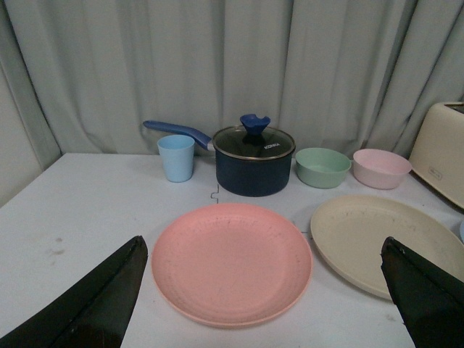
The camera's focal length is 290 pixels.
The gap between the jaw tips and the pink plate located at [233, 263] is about 13.4 inches.
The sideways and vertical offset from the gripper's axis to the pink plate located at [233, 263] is 0.3 inches to the left and 10.0 inches down.
